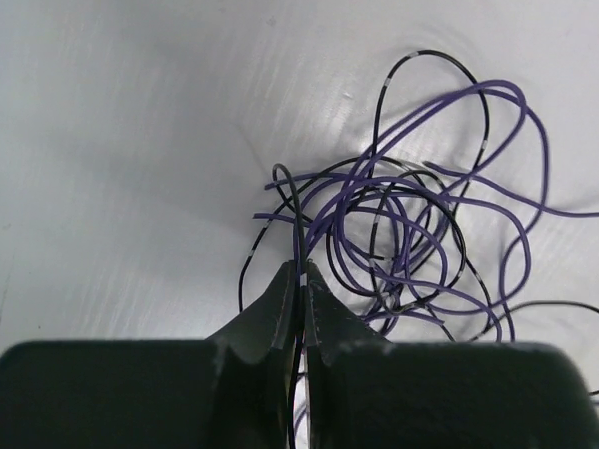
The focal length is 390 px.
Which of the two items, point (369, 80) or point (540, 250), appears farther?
point (540, 250)

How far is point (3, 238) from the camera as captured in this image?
0.477 feet

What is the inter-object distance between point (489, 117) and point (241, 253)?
0.107 metres

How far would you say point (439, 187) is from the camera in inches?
5.84

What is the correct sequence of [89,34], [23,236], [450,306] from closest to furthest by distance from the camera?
[89,34] < [23,236] < [450,306]

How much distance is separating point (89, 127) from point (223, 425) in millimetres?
129

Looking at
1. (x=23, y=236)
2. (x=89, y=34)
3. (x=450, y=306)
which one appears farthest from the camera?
(x=450, y=306)

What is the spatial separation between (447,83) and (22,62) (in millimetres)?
144

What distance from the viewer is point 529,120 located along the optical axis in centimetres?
14.5

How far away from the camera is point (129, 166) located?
140 millimetres

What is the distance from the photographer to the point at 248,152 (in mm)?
141

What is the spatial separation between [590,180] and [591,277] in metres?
0.045

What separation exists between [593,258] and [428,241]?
78mm

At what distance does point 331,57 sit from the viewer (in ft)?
0.436

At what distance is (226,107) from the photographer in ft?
0.445

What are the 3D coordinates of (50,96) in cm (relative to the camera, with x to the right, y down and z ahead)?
(-8.4, -4.3, 13.0)

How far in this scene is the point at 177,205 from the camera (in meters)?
0.146

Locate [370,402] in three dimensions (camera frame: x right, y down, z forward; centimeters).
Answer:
(0.5, 1.4, 2.9)

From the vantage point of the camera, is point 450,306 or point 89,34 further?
point 450,306

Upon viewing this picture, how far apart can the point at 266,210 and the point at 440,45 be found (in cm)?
8.5

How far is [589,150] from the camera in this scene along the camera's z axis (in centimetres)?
15.0

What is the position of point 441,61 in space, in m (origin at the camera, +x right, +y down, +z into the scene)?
(0.049, -0.057, 0.136)

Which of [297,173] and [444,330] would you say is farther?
[444,330]
